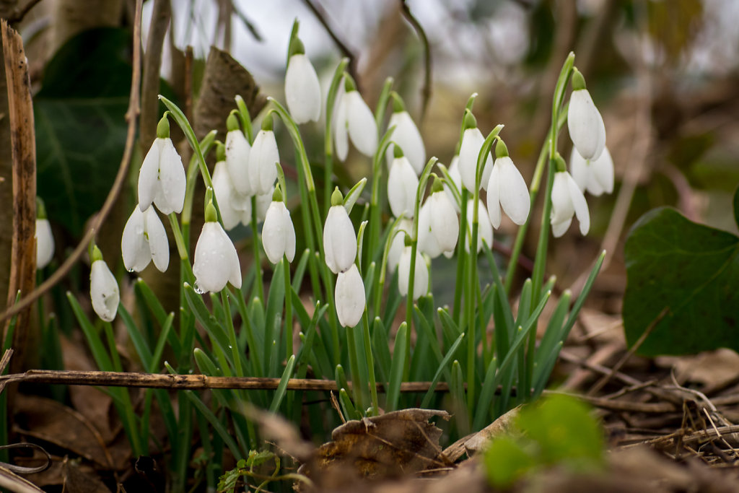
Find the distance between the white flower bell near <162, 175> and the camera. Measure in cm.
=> Approx. 23.0 centimeters.
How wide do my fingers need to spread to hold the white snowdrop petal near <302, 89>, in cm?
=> Approx. 1.1 centimeters.
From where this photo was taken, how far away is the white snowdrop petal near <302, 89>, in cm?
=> Approx. 25.8 centimeters.
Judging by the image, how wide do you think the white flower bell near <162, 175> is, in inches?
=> Approx. 0.5 inches.
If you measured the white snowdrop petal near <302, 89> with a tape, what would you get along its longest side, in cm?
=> Approx. 2.1 centimeters.
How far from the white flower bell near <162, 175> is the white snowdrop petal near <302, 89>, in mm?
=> Approx. 54 millimeters.
